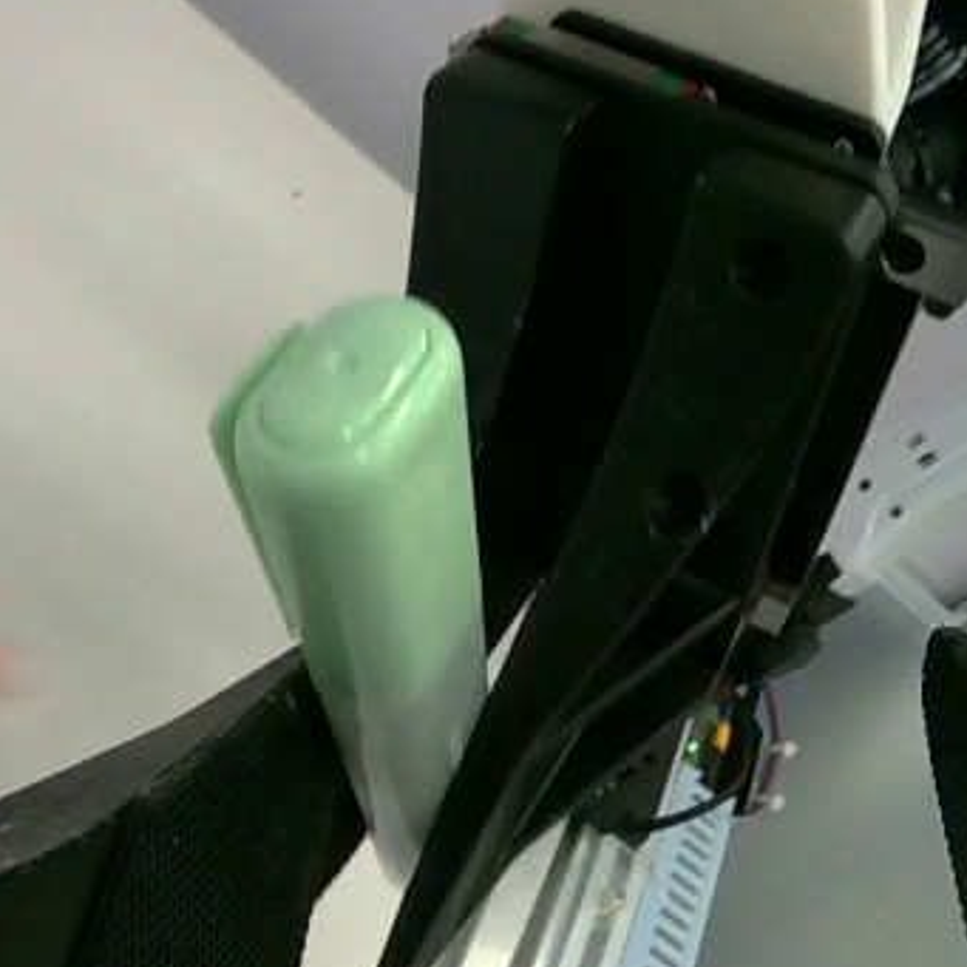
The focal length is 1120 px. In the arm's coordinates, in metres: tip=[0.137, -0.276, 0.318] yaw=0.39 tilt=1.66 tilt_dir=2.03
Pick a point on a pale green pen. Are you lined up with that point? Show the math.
Pale green pen: pixel (338, 438)
Where the gripper would land if it went straight down: (630, 655)
Error right in the picture: about -0.053 m
Error up in the picture: about -0.030 m (as if seen from straight overhead; perspective puts the point's pixel above the landing spot)
Picture right, in the arm's axes = (cos(yaw), sin(yaw)) = (cos(0.39), sin(0.39)) = (0.925, 0.380)
Picture up, in the arm's axes = (-sin(yaw), cos(yaw)) = (-0.380, 0.925)
Move = error right * picture right + error up * picture up = -0.053 * (0.925, 0.380) + (-0.030) * (-0.380, 0.925) = (-0.038, -0.048) m
New position = tip + move = (0.137, -0.276) + (-0.038, -0.048) = (0.099, -0.324) m
Length of the move = sqrt((-0.038)^2 + (-0.048)^2) = 0.061 m
Lined up (within 0.02 m)? 0.061 >= 0.02, so no
